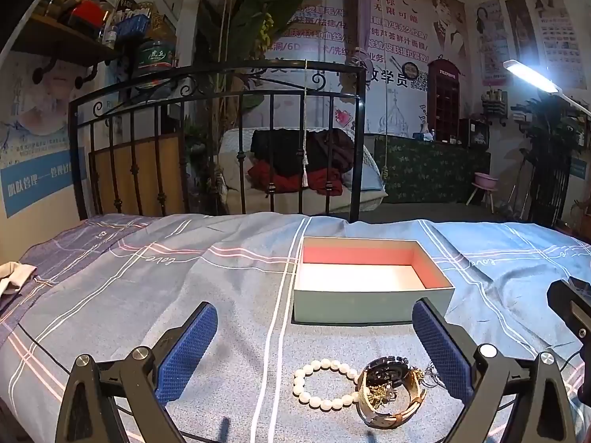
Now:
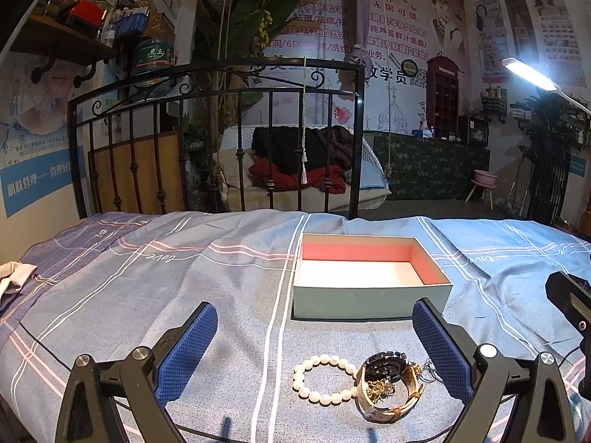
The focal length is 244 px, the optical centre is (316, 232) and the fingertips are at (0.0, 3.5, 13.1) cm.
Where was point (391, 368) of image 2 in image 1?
[393, 373]
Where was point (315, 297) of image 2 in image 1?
[315, 301]
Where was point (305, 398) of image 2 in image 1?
[305, 404]
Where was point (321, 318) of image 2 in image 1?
[322, 323]
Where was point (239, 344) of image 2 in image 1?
[238, 349]
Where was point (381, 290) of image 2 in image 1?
[383, 294]
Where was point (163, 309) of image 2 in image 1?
[163, 312]
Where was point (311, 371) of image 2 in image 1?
[311, 376]
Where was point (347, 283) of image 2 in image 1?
[349, 287]
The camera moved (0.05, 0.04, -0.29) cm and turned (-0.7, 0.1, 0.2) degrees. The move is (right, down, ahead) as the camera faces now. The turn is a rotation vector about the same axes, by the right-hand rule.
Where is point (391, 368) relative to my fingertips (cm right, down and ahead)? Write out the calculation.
In image 1: (393, 373)
Lens distortion: too large to triangulate
Estimated depth ≈ 18.3 cm
Right of the camera ≈ 6.6 cm
Down from the camera ≈ 12.0 cm
From the fingertips = (right, down, depth) - fingertips = (6.6, 12.0, 18.3) - (0.0, 3.5, 13.1) = (6.6, 8.5, 5.2) cm
Is that point where the fingertips would close? no
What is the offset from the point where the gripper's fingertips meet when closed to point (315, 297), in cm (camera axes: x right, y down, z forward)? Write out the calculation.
In image 1: (315, 301)
Lens distortion: small
Corrected for the turn = (315, 301) rotated by (0.7, -0.1, -0.2) degrees = (315, 298)
Shift in y = 298 - 297 = 1 px, too small to triangulate
Estimated depth ≈ 26.7 cm
Right of the camera ≈ -0.1 cm
Down from the camera ≈ 7.3 cm
From the fingertips = (right, down, depth) - fingertips = (-0.1, 7.3, 26.7) - (0.0, 3.5, 13.1) = (-0.1, 3.8, 13.6) cm
Is that point where the fingertips would close? no
